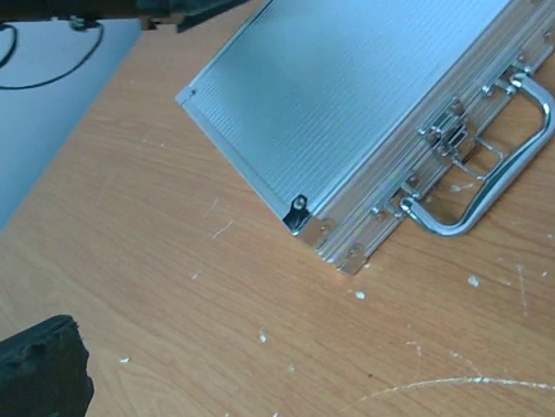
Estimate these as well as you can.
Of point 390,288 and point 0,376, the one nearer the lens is point 0,376.
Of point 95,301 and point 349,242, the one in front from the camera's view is point 349,242.
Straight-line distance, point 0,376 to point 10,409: 7 millimeters.
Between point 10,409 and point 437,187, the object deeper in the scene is point 437,187.
